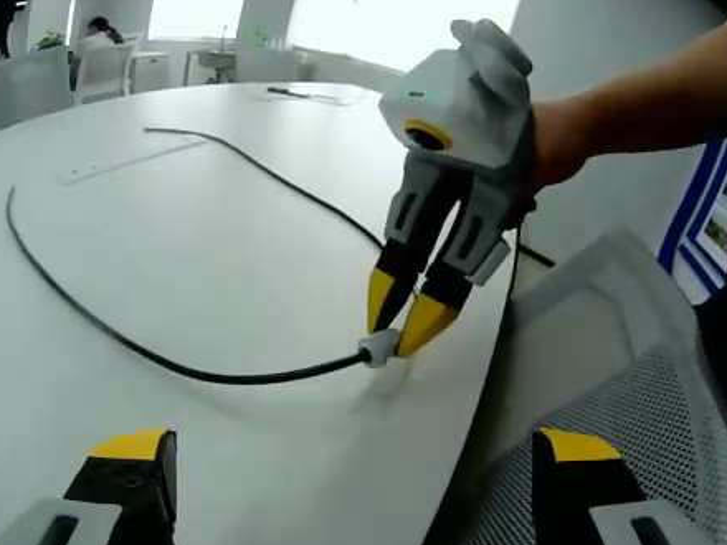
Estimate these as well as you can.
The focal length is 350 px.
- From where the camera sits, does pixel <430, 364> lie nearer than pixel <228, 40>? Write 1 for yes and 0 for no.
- 1
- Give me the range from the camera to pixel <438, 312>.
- 0.21m
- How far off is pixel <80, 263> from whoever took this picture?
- 0.26m
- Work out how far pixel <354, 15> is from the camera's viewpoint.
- 2.28m
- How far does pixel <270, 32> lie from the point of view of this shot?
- 2.62m
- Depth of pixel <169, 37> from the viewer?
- 3.23m
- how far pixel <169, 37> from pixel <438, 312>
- 5.00m
